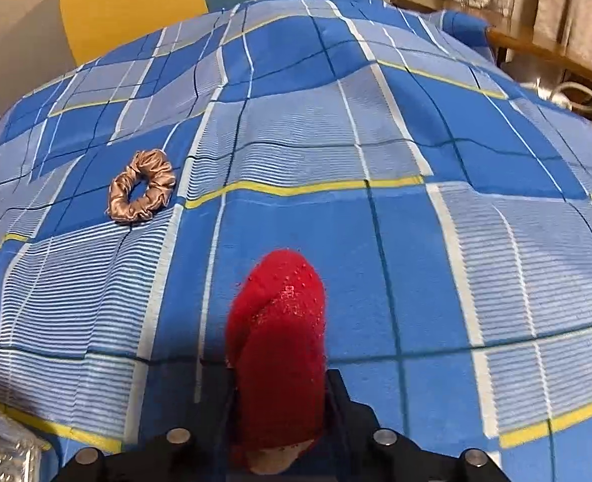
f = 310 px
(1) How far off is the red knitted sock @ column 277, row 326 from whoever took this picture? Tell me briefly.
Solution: Estimated at 9.9 cm.
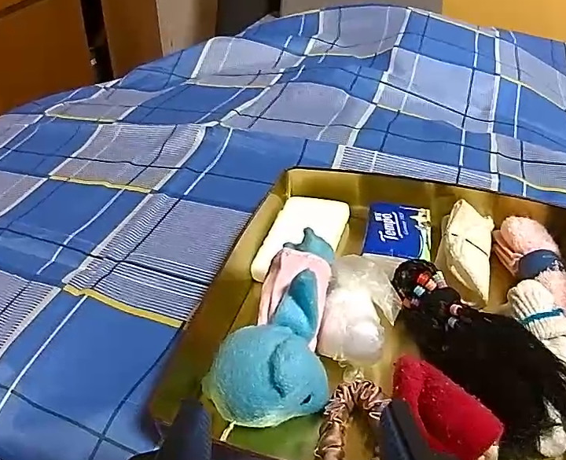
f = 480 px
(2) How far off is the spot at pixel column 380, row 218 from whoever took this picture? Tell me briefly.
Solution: Estimated at 38.9 cm.
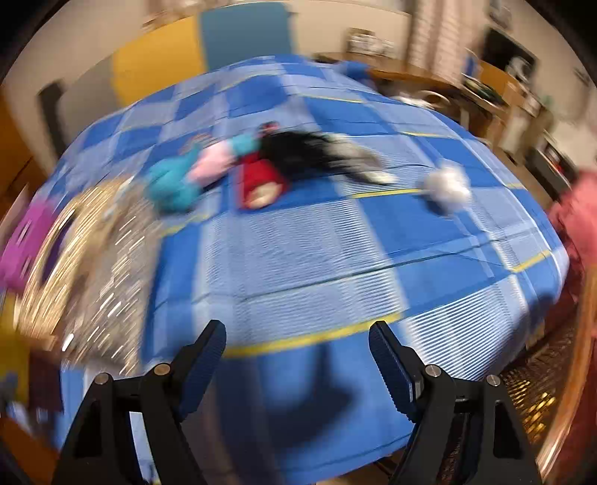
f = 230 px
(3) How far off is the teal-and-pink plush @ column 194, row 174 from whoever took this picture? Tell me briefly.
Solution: Estimated at 23.8 cm.
